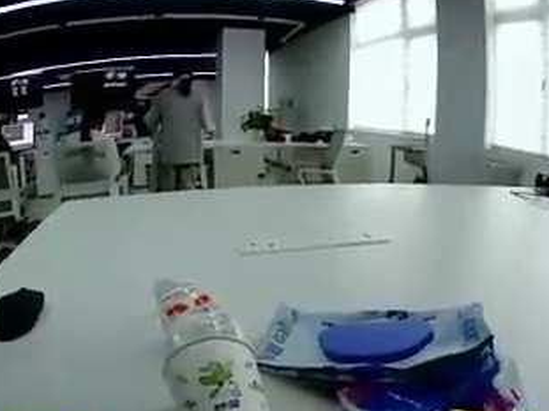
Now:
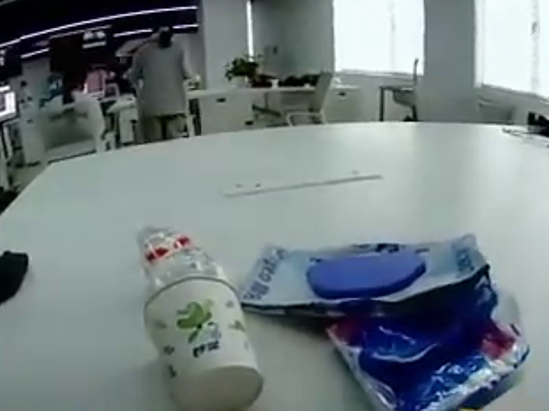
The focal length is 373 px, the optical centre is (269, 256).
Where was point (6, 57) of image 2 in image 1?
[28, 86]
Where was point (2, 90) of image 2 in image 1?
[21, 119]
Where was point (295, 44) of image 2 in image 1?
[310, 99]
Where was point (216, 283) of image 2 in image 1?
[236, 343]
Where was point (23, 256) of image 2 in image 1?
[39, 294]
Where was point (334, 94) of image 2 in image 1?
[347, 152]
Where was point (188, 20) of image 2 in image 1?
[207, 67]
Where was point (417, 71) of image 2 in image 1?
[429, 131]
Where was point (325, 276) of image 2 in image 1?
[337, 341]
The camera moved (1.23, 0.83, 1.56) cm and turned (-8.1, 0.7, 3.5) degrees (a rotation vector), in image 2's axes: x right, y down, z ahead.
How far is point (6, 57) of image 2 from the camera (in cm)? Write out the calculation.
Same point in image 1: (28, 86)
Lens distortion: too large to triangulate
Estimated depth ≈ 238.1 cm
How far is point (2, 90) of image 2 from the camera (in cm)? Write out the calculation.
Same point in image 1: (21, 119)
Lens distortion: too large to triangulate
Estimated depth ≈ 251.2 cm
